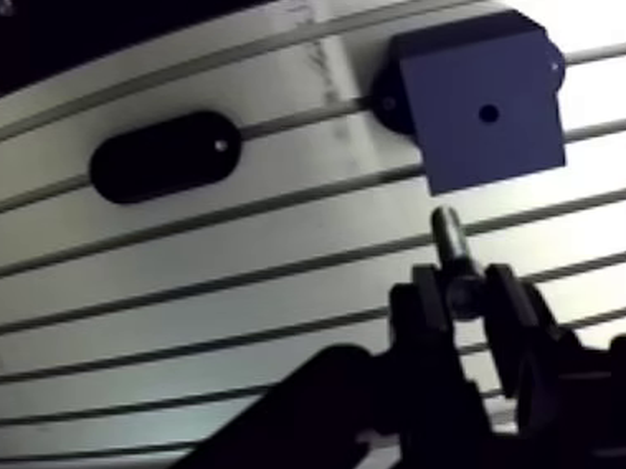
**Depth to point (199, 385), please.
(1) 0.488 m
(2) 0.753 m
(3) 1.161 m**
(1)

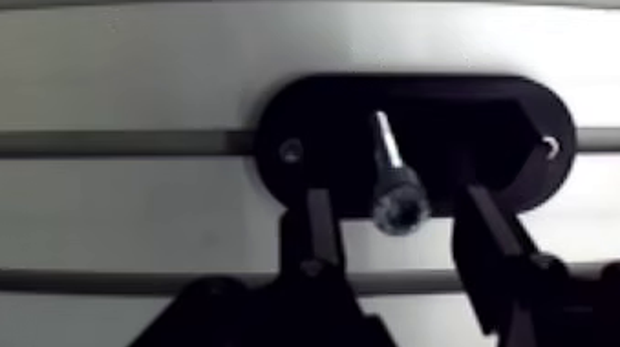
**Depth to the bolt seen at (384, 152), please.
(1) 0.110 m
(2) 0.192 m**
(2)

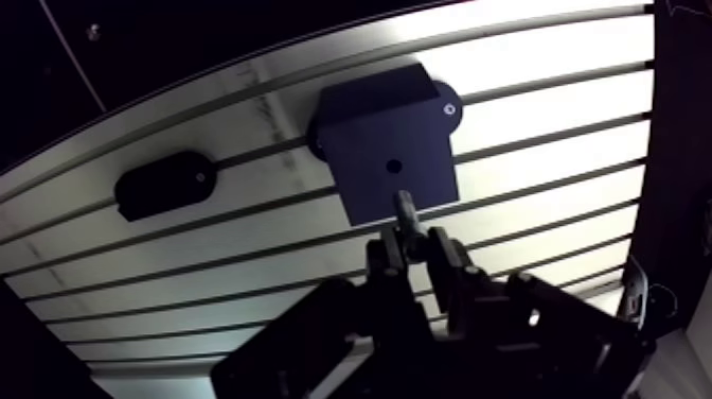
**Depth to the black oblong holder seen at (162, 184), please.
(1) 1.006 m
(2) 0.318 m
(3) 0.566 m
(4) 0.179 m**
(2)

